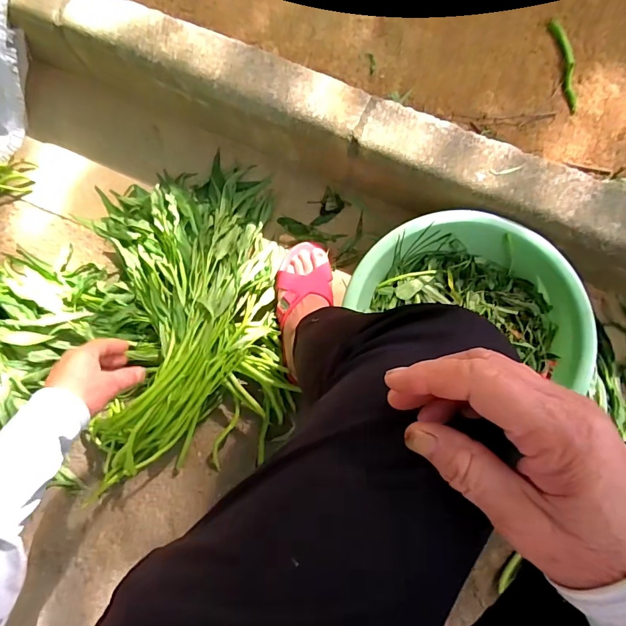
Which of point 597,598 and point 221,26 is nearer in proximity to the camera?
point 597,598

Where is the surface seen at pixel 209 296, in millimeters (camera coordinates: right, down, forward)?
(-159, -26, 625)

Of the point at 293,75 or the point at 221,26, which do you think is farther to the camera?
the point at 221,26

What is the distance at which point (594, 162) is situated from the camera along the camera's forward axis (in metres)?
0.65

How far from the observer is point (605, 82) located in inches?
26.54

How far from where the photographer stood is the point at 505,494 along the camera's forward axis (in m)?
0.17

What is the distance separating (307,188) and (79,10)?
0.44 metres

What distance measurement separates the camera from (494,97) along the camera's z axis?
672 millimetres

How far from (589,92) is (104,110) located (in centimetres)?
83.4

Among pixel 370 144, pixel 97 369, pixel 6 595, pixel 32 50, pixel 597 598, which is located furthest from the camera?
pixel 32 50

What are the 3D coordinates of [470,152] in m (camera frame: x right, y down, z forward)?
(0.228, -0.233, 0.591)

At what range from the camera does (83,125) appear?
2.474 feet

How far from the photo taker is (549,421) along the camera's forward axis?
154 millimetres

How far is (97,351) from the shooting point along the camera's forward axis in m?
0.43

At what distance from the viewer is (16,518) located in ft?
1.00

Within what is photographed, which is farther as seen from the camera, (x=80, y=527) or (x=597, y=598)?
(x=80, y=527)

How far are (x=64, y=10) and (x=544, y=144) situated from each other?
78.1cm

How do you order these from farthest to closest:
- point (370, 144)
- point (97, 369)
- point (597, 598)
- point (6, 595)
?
1. point (370, 144)
2. point (97, 369)
3. point (6, 595)
4. point (597, 598)

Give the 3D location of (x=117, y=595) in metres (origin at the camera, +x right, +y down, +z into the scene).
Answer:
(-0.135, 0.195, 0.282)

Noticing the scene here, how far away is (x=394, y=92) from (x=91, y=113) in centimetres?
54.2

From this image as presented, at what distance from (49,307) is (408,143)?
2.042 ft

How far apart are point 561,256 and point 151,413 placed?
24.36 inches

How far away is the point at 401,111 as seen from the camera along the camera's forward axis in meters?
0.60
